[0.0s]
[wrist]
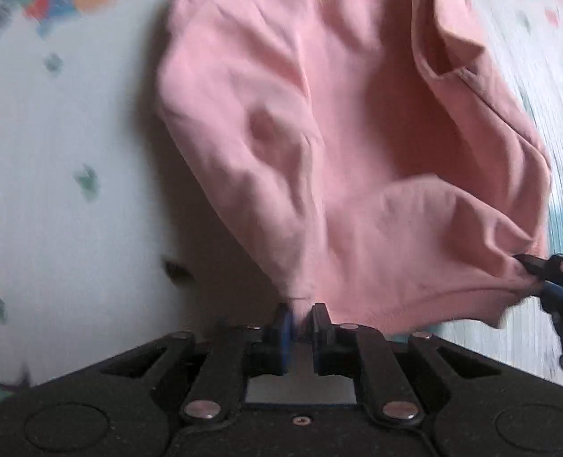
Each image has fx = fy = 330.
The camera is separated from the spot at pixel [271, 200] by 17 centimeters.
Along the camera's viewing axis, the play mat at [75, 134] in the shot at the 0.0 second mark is 24 centimeters out.
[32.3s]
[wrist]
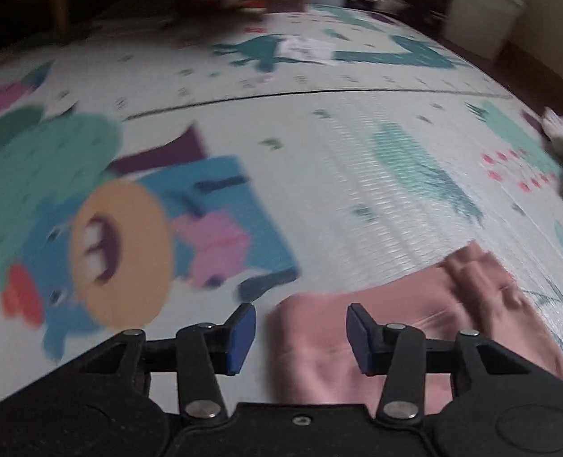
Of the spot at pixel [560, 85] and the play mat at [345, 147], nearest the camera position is the play mat at [345, 147].
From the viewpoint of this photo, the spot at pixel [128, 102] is 44 centimeters away.
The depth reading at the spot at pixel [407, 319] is 26 centimeters.
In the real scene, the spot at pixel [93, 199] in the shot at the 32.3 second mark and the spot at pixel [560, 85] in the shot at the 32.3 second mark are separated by 175 centimeters, point to point.
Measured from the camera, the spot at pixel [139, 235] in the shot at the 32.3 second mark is 29 centimeters away.
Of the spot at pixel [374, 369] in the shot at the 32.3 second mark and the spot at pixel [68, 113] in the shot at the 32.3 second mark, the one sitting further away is the spot at pixel [68, 113] in the shot at the 32.3 second mark.
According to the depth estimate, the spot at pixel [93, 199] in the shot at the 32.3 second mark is 31 centimeters from the camera.
